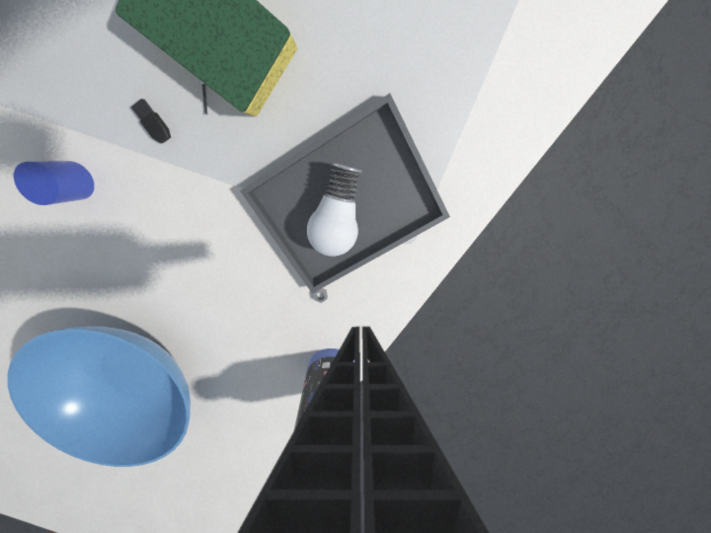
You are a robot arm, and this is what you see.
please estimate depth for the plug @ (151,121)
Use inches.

Around 9.6 in.

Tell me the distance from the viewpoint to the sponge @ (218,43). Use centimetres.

About 20.4 cm from the camera.

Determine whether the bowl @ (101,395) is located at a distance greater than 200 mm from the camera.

yep

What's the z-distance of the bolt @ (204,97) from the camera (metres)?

0.243 m or so.

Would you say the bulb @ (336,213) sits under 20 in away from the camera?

yep

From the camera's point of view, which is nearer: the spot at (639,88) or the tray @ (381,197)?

The tray @ (381,197) is in front.

